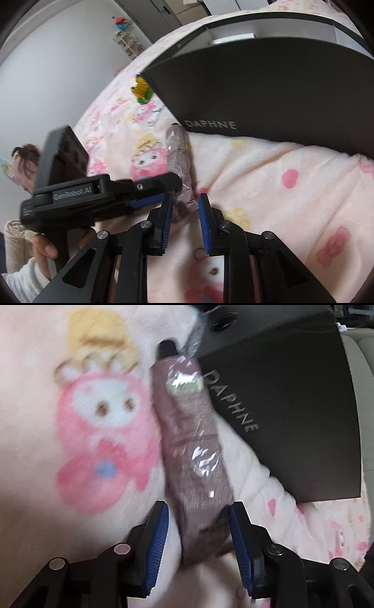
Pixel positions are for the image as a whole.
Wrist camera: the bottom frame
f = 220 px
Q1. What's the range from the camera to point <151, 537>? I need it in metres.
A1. 0.088 m.

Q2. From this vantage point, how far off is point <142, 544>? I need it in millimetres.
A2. 84 mm.

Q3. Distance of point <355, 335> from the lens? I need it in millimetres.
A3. 1001 mm.

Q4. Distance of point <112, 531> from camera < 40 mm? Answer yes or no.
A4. No.

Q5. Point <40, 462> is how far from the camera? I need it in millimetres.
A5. 71 mm.

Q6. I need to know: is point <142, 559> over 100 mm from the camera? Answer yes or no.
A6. No.

